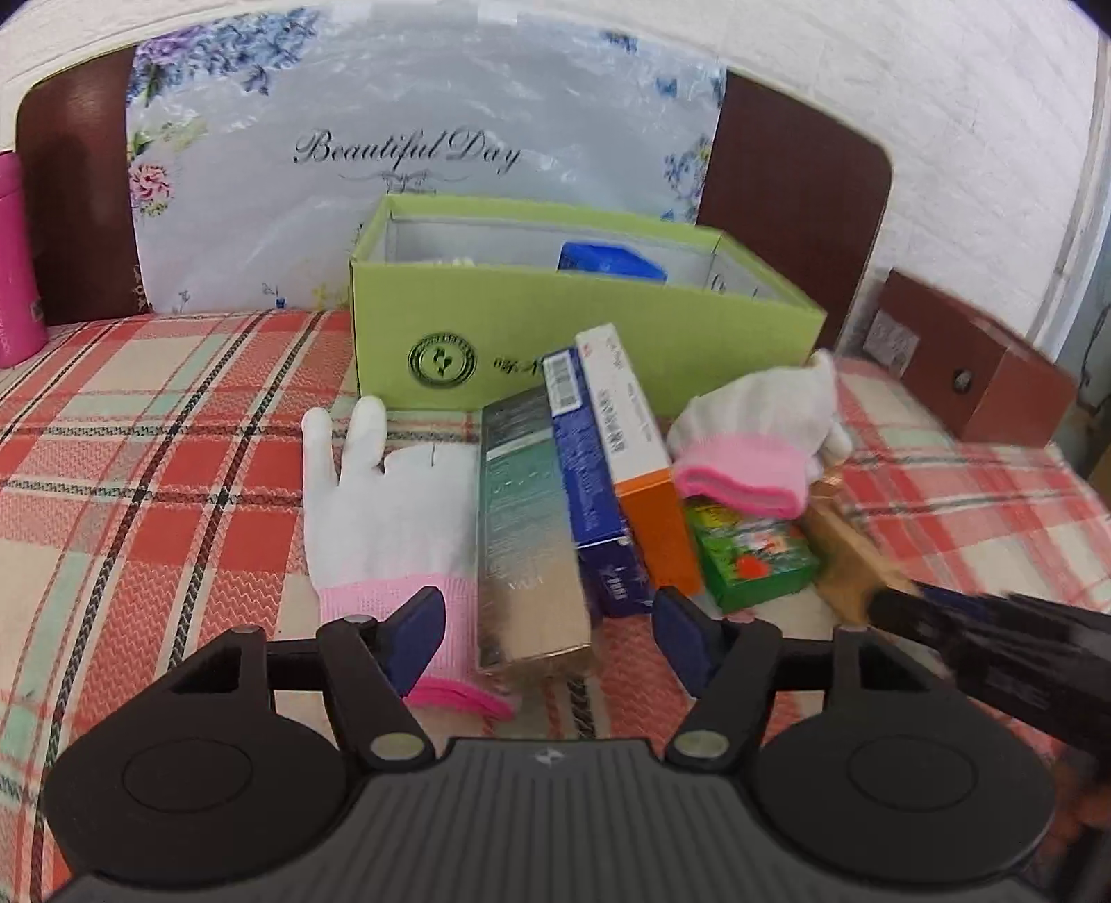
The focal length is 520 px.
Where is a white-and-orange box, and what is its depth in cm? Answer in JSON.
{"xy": [638, 459], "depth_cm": 16.3}
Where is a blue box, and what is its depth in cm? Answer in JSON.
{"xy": [615, 578], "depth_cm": 17.4}
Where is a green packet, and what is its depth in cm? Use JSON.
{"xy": [754, 559], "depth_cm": 21.2}
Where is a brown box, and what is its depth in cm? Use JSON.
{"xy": [978, 374], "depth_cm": 34.9}
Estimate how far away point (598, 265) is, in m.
0.290
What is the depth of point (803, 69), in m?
0.314
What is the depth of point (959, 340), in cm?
36.5
